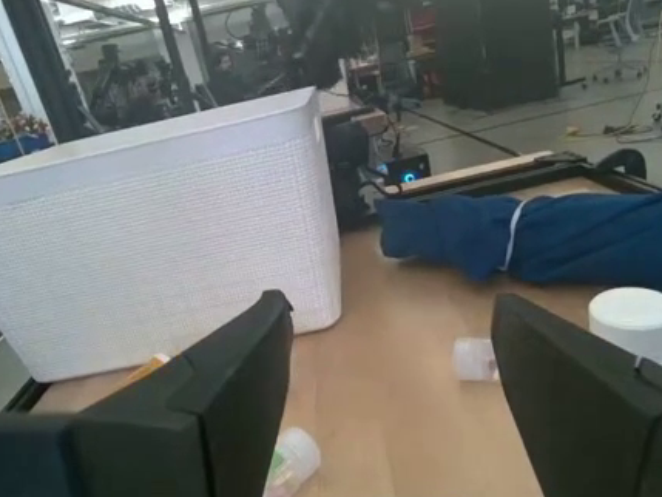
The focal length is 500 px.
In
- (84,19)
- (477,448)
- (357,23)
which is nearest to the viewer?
(477,448)

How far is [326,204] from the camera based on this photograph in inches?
18.72

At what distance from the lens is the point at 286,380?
0.322 ft

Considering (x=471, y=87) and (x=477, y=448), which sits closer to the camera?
(x=477, y=448)

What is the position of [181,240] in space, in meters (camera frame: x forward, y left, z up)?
(0.451, 0.134, 0.008)

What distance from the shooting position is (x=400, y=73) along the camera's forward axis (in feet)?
18.065

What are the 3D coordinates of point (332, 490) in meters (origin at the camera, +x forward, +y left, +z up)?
(0.317, -0.001, -0.152)

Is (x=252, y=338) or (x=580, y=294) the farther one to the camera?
(x=580, y=294)

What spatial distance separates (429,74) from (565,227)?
5469 mm

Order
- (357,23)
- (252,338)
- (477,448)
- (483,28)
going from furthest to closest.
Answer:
(483,28)
(357,23)
(477,448)
(252,338)

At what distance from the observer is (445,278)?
546 millimetres

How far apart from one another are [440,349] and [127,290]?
292 millimetres

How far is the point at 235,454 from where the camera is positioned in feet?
0.227

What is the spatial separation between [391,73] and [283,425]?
556.2 centimetres

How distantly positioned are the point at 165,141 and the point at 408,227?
0.287 m

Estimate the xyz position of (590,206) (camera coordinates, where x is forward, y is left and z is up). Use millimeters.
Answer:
(456, -242, 40)

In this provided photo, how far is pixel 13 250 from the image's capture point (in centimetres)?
45.7

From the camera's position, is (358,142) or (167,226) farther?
(358,142)

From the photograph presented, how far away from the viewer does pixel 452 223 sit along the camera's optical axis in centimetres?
53.2

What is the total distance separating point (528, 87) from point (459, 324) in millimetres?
5488

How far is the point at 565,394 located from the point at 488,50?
568.2 cm

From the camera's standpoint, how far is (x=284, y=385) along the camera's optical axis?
0.097 metres

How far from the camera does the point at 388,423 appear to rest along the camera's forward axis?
1.182 feet
